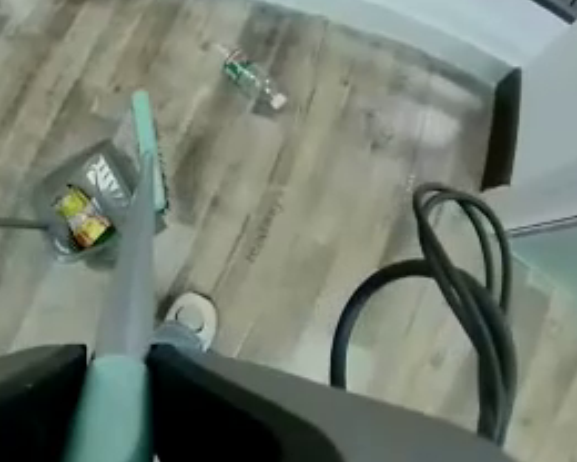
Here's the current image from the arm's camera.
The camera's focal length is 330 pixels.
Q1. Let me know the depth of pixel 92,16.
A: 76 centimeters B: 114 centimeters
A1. A

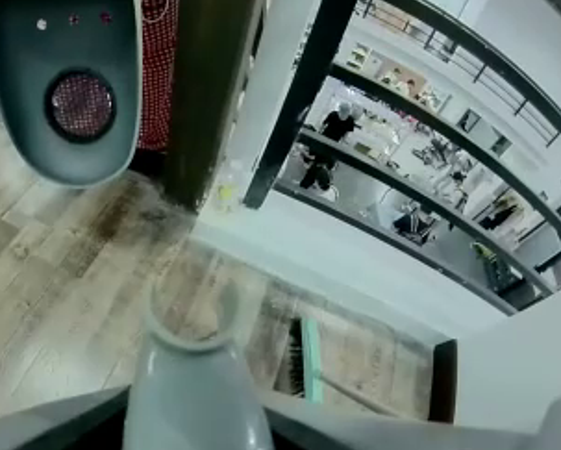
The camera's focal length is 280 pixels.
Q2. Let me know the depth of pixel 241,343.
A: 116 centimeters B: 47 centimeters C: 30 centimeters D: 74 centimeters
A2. D

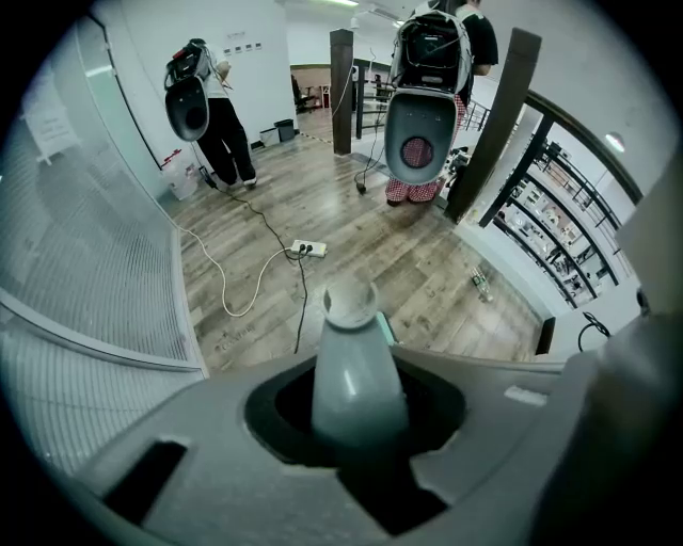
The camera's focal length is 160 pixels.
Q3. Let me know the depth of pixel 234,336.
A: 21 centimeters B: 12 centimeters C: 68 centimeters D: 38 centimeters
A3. C

